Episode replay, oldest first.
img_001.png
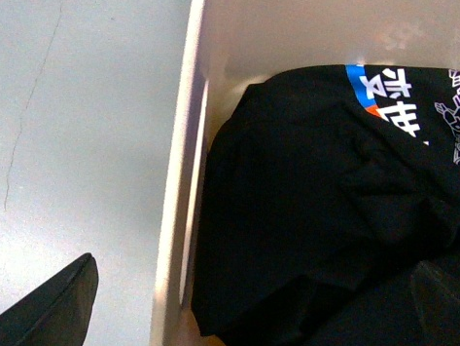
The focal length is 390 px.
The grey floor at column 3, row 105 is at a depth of 0.322m.
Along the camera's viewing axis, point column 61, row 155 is 0.320m out.
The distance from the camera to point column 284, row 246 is 0.262m.
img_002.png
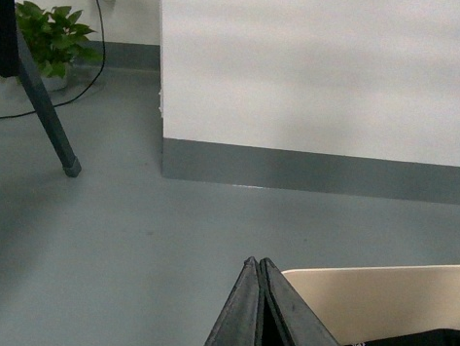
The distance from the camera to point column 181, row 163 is 1.033m.
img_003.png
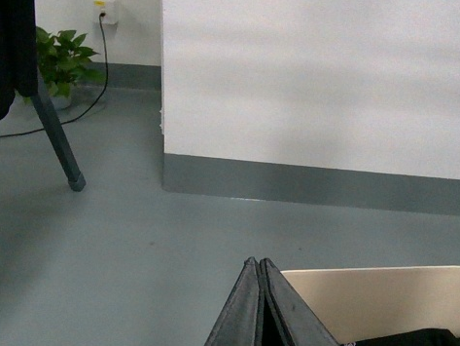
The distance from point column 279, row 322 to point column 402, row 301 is 0.608m.
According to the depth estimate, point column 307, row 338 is 0.069m from the camera.
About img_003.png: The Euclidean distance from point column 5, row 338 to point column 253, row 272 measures 0.769m.
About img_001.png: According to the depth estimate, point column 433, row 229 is 0.255m from the camera.
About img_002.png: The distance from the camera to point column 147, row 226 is 0.906m.
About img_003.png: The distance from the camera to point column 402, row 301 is 0.597m.
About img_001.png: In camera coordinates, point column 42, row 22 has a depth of 0.336m.
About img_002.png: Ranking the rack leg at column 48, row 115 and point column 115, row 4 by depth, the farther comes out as point column 115, row 4.
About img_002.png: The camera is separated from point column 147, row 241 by 0.866m.
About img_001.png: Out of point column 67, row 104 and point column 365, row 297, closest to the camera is point column 365, row 297.
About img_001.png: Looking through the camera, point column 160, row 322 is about 0.085m away.
